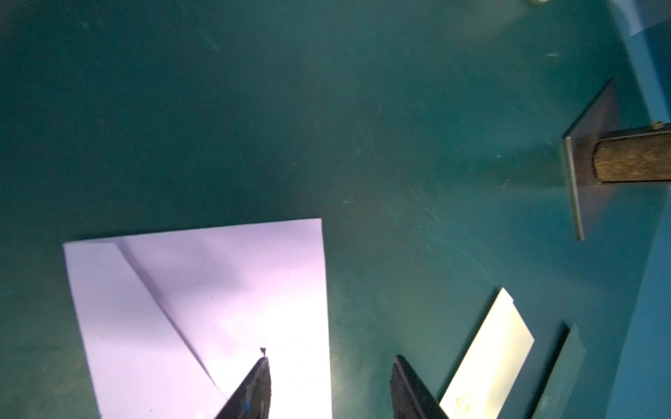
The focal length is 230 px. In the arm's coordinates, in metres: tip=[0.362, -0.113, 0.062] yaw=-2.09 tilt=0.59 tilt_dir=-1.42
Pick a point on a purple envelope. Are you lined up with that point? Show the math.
Purple envelope: at (203, 290)
Spot straight below the gripper: (293, 306)
Error right in the image: about -0.046 m
Error up in the image: about 0.018 m
Image right, in the arm's axes = (cos(yaw), sin(yaw)) = (cos(-2.09), sin(-2.09)) = (-0.496, -0.868)
Image up, in the arm's axes = (-sin(yaw), cos(yaw)) = (0.868, -0.496)
Move = error right * image right + error up * image up = -0.046 * (-0.496, -0.868) + 0.018 * (0.868, -0.496) = (0.038, 0.031) m
Goal = tip + move = (0.362, -0.113) + (0.038, 0.031) = (0.400, -0.082) m
Distance to move = sqrt(0.038^2 + 0.031^2) = 0.049 m
Lined up (within 0.02 m)? 0.049 >= 0.02, so no
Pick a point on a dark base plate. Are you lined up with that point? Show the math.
Dark base plate: at (588, 160)
Spot straight below the gripper: (293, 306)
Error right in the image: about 0.377 m
Error up in the image: about 0.099 m
Image right, in the arm's axes = (cos(yaw), sin(yaw)) = (cos(-2.09), sin(-2.09)) = (-0.496, -0.868)
Image up, in the arm's axes = (-sin(yaw), cos(yaw)) = (0.868, -0.496)
Move = error right * image right + error up * image up = 0.377 * (-0.496, -0.868) + 0.099 * (0.868, -0.496) = (-0.101, -0.376) m
Goal = tip + move = (0.362, -0.113) + (-0.101, -0.376) = (0.261, -0.489) m
Distance to move = sqrt((-0.101)^2 + (-0.376)^2) = 0.389 m
Lined up (within 0.02 m)? 0.389 >= 0.02, so no
